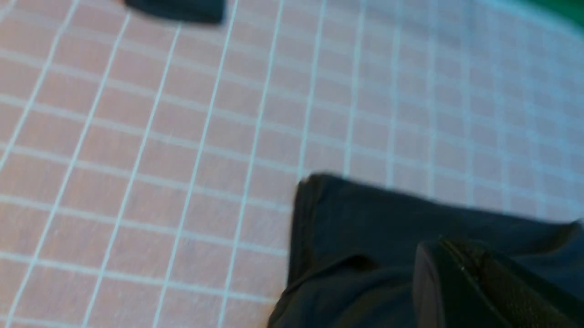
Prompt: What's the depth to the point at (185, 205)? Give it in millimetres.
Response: It's 348 millimetres away.

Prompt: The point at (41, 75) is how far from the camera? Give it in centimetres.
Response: I'd estimate 35.2 centimetres.

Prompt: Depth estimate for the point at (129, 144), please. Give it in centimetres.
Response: About 35.3 centimetres.

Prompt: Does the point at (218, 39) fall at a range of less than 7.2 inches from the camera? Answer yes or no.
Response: no

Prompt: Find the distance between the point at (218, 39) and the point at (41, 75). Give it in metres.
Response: 0.162 metres

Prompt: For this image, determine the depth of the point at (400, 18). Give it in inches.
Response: Around 19.9 inches.

